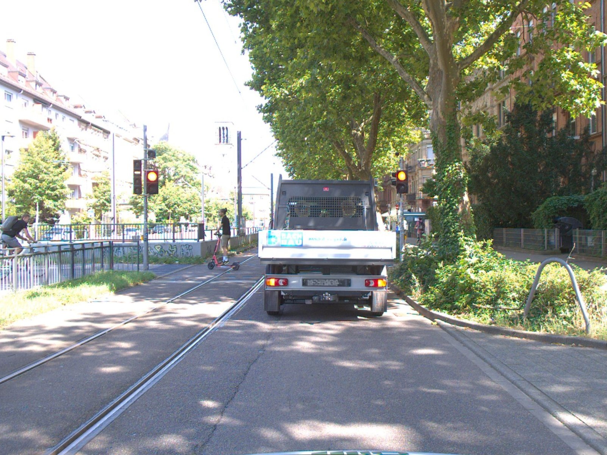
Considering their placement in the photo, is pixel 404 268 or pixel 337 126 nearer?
pixel 404 268

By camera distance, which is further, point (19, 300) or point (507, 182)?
point (507, 182)

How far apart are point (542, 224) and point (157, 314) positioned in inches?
789

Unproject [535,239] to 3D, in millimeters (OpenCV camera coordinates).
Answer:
(11563, 584, 30161)

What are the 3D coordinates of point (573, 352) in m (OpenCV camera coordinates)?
(3.07, 1.36, 6.86)

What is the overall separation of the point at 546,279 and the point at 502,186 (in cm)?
2146

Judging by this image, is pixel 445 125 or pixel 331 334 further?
pixel 445 125

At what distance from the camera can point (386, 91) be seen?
92.2ft

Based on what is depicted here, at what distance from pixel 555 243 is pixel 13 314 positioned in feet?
69.6

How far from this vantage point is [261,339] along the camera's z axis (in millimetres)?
8812

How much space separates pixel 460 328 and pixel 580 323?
1.62 metres

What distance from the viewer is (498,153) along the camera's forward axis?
29.8 m

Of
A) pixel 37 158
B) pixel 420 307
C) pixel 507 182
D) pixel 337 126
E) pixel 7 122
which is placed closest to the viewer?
pixel 420 307

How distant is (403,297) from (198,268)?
1014 cm

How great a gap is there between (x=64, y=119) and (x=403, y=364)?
263 ft

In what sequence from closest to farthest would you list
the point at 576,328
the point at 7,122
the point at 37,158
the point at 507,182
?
the point at 576,328 → the point at 507,182 → the point at 37,158 → the point at 7,122

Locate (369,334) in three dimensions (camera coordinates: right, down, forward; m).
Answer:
(0.93, 1.44, 8.64)

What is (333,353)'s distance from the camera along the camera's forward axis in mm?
7387

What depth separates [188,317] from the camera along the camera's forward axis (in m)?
10.1

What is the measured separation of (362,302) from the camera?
10.4 m

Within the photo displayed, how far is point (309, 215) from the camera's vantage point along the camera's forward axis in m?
11.6

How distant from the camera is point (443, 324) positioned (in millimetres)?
9287

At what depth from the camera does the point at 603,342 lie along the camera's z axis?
23.2 feet
